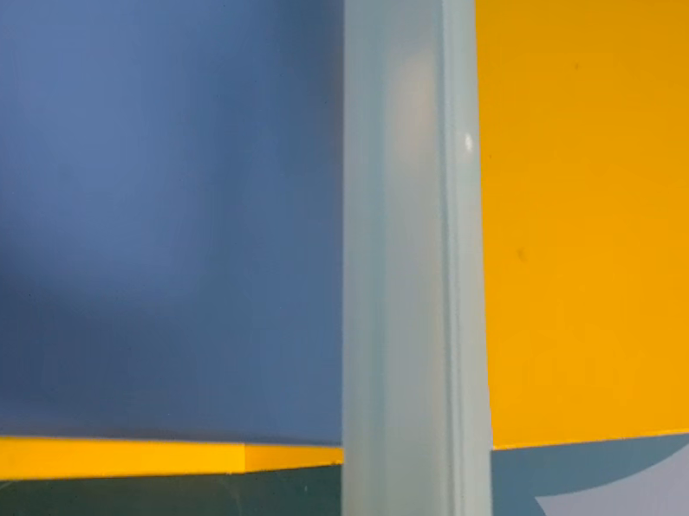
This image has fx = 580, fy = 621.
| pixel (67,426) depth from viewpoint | 8.6 cm |
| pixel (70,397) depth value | 8.6 cm |
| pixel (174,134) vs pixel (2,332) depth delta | 3.1 cm |
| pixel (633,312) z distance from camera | 21.3 cm |
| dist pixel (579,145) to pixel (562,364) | 8.5 cm |
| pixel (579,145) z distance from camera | 24.0 cm |
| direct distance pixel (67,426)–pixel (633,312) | 19.7 cm |
